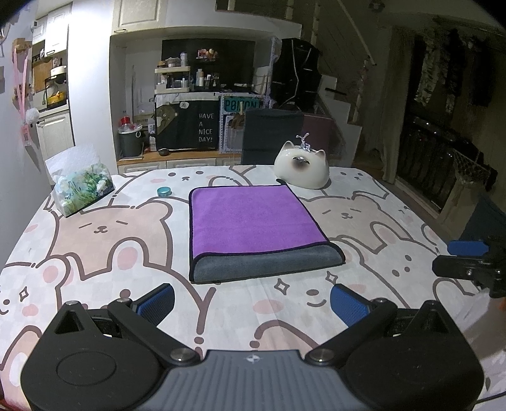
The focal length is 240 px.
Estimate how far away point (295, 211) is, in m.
0.586
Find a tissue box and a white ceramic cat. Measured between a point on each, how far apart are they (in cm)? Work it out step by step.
Tissue box: pixel (76, 190), depth: about 48.5 cm
White ceramic cat: pixel (303, 167), depth: about 66.9 cm
Offset in the image plane: about 61.3 cm
Depth offset = 66.9 - 48.5 = 18.4 cm
Straight-line distance = sqrt(offset in the image plane^2 + depth offset^2) = sqrt(61.3^2 + 18.4^2) = 64.0 cm
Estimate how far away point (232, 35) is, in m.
1.721
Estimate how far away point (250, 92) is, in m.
2.114
